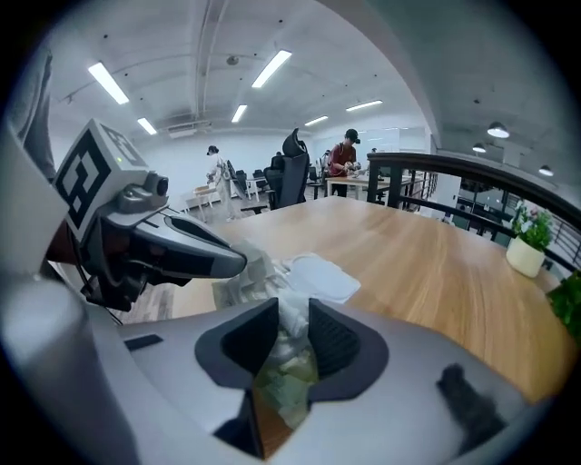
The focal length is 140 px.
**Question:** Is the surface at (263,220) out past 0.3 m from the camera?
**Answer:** yes

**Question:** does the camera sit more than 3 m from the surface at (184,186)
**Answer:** yes

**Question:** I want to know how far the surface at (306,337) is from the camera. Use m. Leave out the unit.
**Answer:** 0.10

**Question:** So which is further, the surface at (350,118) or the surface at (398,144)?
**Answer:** surface at (350,118)

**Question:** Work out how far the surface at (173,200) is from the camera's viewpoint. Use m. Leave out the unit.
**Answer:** 3.81

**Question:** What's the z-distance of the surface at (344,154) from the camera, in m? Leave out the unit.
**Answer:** 1.94

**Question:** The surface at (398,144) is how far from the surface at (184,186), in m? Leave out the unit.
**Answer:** 7.33

